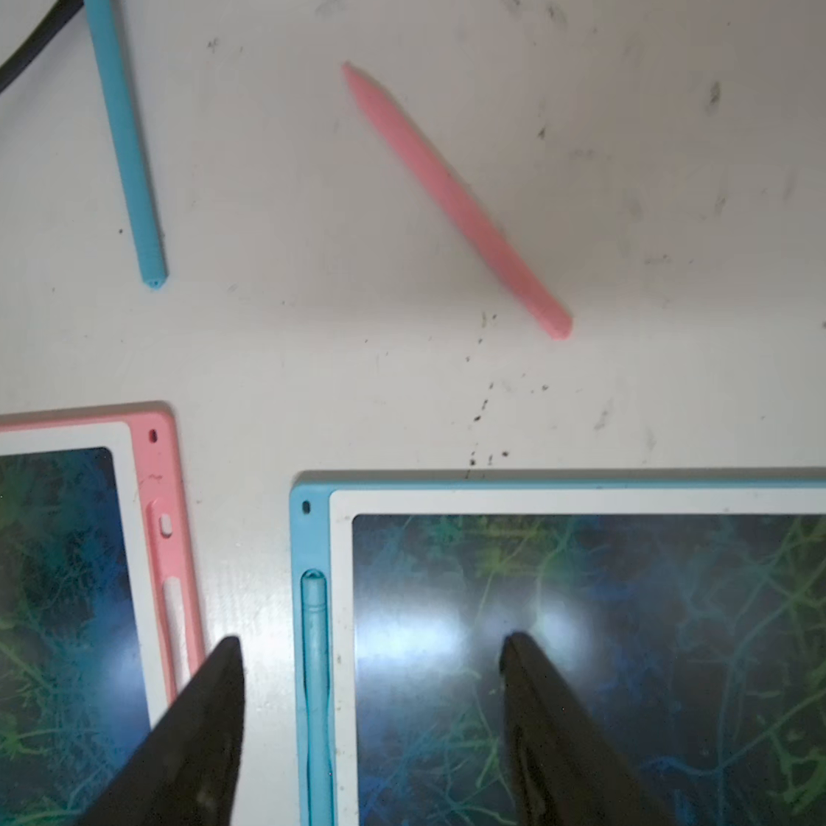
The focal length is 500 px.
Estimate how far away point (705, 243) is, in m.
0.177
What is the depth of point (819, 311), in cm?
17.6
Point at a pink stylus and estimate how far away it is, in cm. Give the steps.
Position in the image: (388, 119)
Edge pixels: (343, 64), (567, 337)
Apparent size = sqrt((567 - 343)^2 + (337 - 64)^2) = 353 px
Actual size: about 12.3 cm
Distance = focal length * actual size / apparent size = 500 * 12.3 / 353 = 17.4 cm
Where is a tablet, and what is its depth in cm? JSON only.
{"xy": [806, 647], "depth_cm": 18.2}
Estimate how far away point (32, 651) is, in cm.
20.3
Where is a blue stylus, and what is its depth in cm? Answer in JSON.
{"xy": [103, 23], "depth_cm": 17.6}
